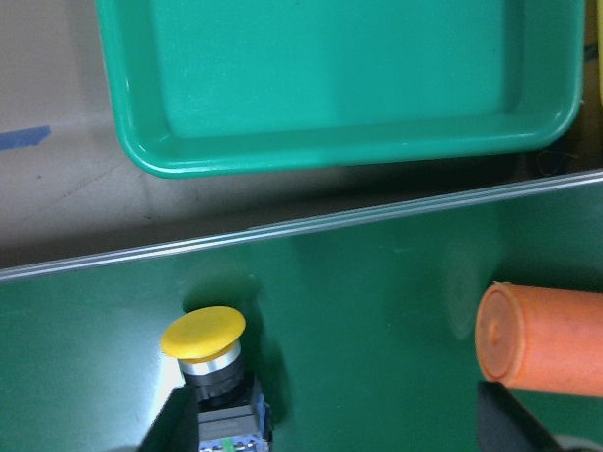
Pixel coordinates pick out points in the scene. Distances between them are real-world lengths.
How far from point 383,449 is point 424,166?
161 mm

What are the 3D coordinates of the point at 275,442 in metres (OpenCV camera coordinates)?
(-0.013, 0.114, 0.239)

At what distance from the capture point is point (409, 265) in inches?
8.66

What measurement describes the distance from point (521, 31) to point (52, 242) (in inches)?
12.09

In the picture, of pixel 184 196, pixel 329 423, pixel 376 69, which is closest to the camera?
pixel 329 423

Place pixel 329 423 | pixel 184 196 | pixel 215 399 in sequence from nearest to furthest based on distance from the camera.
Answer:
pixel 215 399
pixel 329 423
pixel 184 196

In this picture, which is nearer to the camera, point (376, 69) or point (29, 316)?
point (29, 316)

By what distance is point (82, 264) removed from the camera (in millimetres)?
220

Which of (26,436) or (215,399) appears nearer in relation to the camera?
(215,399)

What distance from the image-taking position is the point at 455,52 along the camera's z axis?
10.21 inches

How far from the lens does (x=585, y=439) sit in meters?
0.235

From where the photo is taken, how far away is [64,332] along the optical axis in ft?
0.741

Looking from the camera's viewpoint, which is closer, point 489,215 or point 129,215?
point 489,215

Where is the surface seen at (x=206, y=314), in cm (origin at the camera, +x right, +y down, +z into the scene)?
(-4.6, 4.3, 22.1)

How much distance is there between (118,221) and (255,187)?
0.290ft

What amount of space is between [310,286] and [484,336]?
0.087m

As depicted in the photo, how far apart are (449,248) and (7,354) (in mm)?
225

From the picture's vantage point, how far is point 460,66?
10.27 inches

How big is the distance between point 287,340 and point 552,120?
7.27 inches

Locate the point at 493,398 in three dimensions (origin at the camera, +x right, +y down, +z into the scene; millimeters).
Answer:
(56, 50, 132)

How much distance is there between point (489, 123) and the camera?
0.850 ft

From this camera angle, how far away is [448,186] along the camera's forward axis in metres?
0.279

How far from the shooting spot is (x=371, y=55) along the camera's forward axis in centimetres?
26.0
